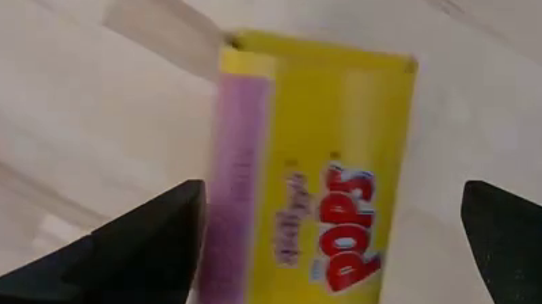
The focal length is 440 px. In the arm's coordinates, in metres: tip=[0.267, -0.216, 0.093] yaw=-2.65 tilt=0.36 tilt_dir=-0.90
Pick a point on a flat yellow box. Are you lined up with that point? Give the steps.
Flat yellow box: at (304, 205)
Spot straight below the gripper: (341, 202)
Offset right in the image ~ -0.008 m
Offset up in the image ~ 0.003 m
Image right, in the arm's axes = (cos(yaw), sin(yaw)) = (cos(-2.65), sin(-2.65)) = (-0.882, -0.472)
Image up, in the arm's axes = (-sin(yaw), cos(yaw)) = (0.472, -0.882)
Move = offset right * image right + offset up * image up = -0.008 * (-0.882, -0.472) + 0.003 * (0.472, -0.882) = (0.008, 0.001) m
Target = tip + move = (0.267, -0.216) + (0.008, 0.001) = (0.275, -0.215) m
Length of the move = sqrt(0.008**2 + 0.001**2) = 0.008 m
Lined up (within 0.02 m)? 0.008 < 0.02, so yes
